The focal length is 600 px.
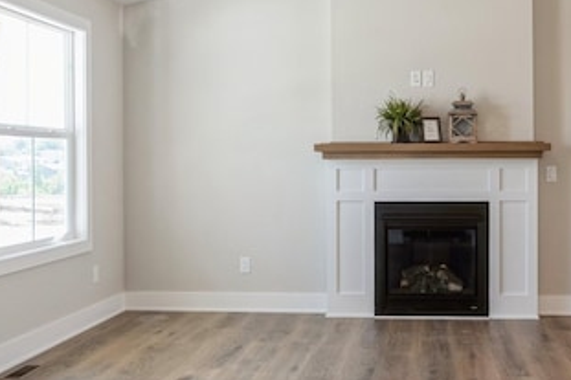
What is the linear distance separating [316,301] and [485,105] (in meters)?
2.09

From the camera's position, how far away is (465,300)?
14.8ft

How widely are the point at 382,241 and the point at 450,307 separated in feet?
2.38

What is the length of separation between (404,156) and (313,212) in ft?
3.00

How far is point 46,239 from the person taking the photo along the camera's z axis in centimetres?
453

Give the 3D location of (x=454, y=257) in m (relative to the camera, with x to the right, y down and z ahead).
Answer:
(1.34, 0.54, 4.63)

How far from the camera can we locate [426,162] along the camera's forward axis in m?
4.56

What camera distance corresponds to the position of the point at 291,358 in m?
3.85

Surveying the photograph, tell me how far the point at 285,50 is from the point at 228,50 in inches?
18.9

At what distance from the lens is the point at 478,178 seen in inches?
176

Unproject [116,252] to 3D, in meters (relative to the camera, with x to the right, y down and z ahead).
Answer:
(-1.34, 0.50, 5.27)

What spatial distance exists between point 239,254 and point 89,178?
4.22 feet

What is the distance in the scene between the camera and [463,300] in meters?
4.52

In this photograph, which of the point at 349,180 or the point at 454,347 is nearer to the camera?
the point at 454,347

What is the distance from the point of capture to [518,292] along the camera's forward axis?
175 inches

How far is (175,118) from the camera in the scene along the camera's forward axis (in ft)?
17.1

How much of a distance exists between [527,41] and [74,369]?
384cm

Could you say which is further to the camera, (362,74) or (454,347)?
(362,74)

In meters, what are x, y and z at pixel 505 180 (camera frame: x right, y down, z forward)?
(1.71, -0.07, 4.44)

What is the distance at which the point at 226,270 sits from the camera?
5181mm
